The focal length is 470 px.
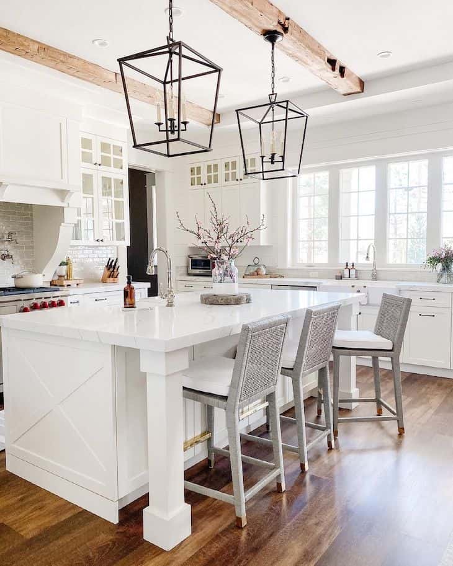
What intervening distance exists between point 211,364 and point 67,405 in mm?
754

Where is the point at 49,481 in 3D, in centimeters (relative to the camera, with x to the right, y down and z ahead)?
(-94, 105, 247)

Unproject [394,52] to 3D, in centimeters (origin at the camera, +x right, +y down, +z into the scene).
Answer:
(142, -195, 396)

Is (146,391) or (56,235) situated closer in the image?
(146,391)

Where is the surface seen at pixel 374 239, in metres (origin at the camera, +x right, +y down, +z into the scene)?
(1.80, -0.53, 5.70)

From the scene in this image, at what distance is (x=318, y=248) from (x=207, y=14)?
348cm

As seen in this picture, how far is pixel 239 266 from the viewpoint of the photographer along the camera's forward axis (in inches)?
266

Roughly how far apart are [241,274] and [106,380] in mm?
4605

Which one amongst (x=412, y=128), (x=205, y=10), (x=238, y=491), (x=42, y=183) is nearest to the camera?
(x=238, y=491)

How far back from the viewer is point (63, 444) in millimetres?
2398

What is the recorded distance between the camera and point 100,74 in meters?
4.21

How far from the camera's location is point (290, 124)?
5793mm

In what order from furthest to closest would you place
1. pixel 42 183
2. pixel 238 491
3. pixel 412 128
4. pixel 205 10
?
pixel 412 128 → pixel 42 183 → pixel 205 10 → pixel 238 491

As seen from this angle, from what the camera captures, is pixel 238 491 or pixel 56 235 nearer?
pixel 238 491

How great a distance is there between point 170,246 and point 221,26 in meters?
3.64

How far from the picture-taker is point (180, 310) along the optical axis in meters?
2.83

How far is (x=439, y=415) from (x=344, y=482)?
56.9 inches

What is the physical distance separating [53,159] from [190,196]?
2603mm

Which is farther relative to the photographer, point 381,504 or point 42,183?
point 42,183

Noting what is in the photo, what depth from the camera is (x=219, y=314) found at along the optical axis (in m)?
2.67

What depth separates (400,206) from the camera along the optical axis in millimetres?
5512

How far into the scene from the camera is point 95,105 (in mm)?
4836

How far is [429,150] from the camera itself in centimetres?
511
